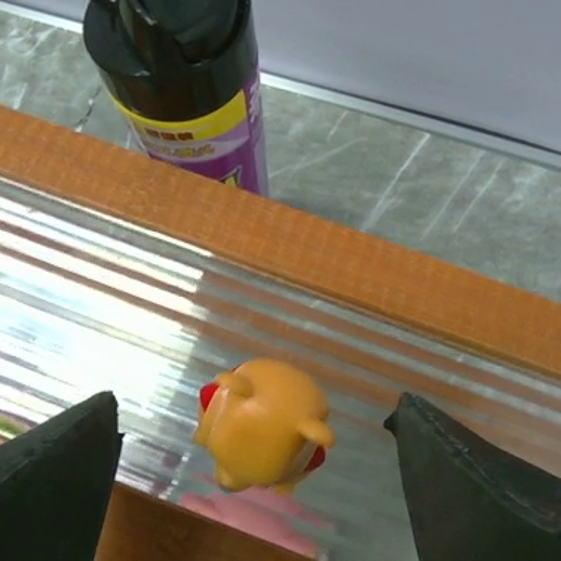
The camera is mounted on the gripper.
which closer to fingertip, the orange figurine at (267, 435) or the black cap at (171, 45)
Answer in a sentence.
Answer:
The orange figurine is nearer.
